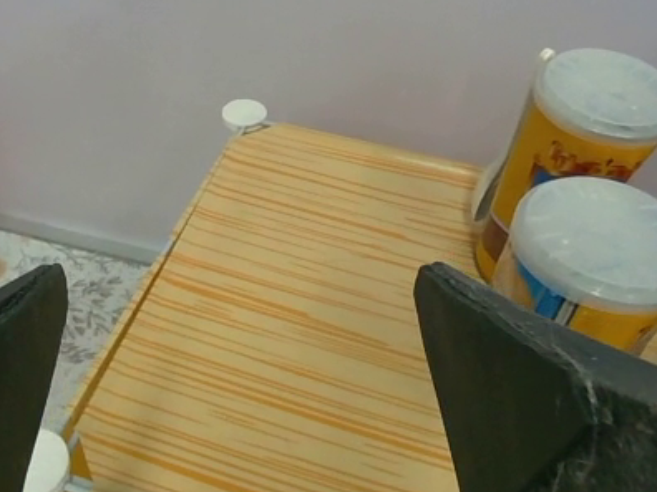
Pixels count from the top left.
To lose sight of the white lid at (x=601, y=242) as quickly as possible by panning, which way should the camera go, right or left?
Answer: left
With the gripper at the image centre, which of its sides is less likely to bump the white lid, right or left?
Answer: left
